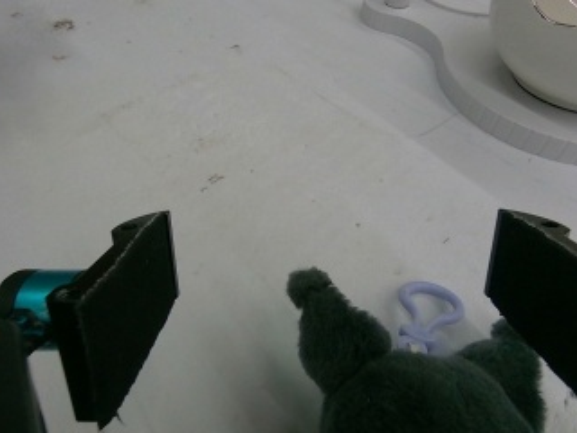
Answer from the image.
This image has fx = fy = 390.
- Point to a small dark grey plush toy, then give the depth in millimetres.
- (x=413, y=379), 105 mm
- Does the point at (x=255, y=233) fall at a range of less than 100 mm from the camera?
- No.
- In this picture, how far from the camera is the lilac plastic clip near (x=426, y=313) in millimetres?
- 166 mm.
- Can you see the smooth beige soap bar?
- No.
